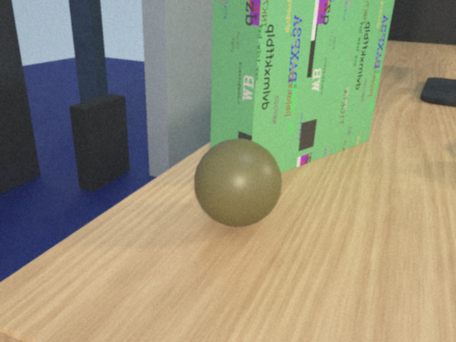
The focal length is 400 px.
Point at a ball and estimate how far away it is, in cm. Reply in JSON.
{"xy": [238, 182], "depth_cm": 24.8}
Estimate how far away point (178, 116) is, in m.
2.068
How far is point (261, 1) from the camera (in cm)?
28.7
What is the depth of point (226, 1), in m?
0.312
